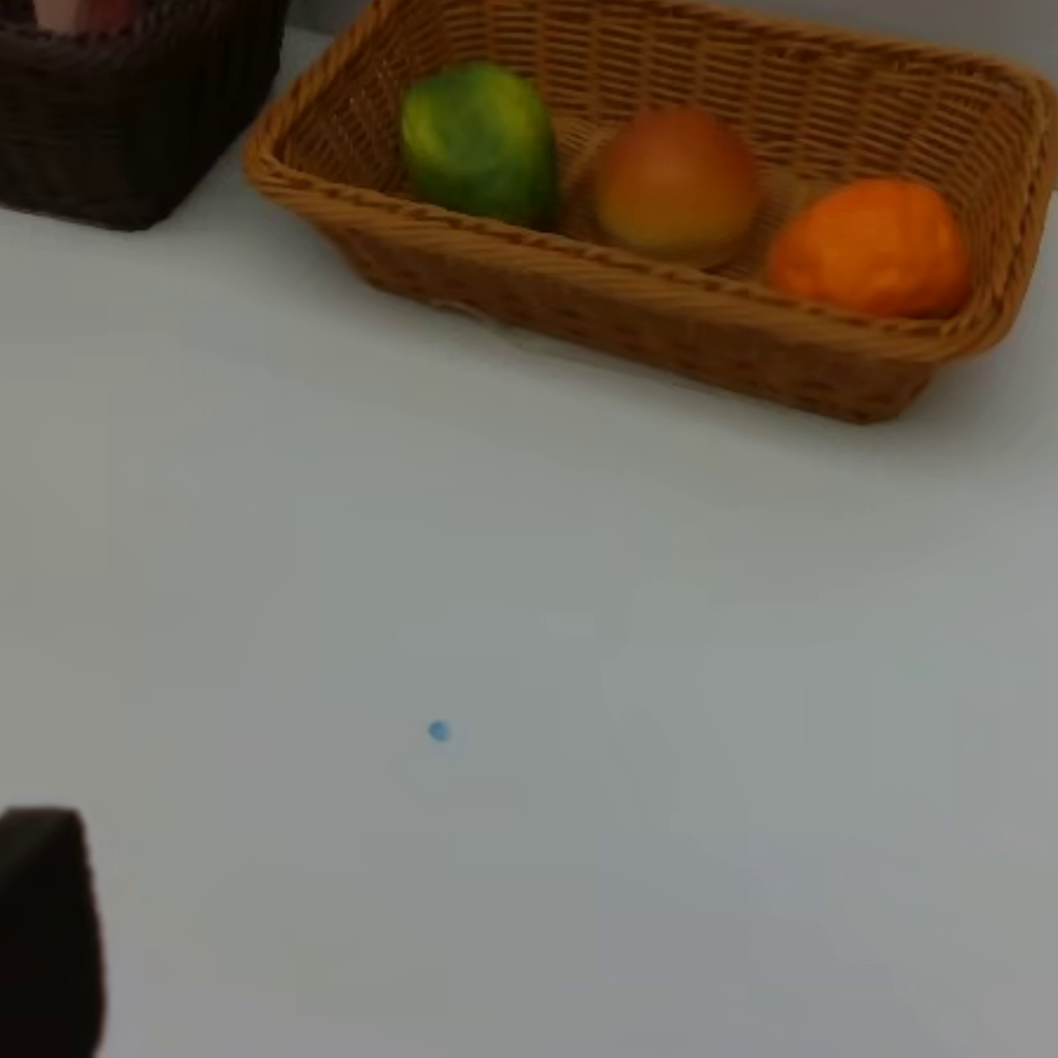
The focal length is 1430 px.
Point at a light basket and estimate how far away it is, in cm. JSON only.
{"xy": [624, 309], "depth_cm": 51.5}
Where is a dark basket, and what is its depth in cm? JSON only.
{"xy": [57, 142], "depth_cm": 54.3}
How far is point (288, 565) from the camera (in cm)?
47.5
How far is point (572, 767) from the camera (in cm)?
43.1
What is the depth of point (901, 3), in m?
0.590
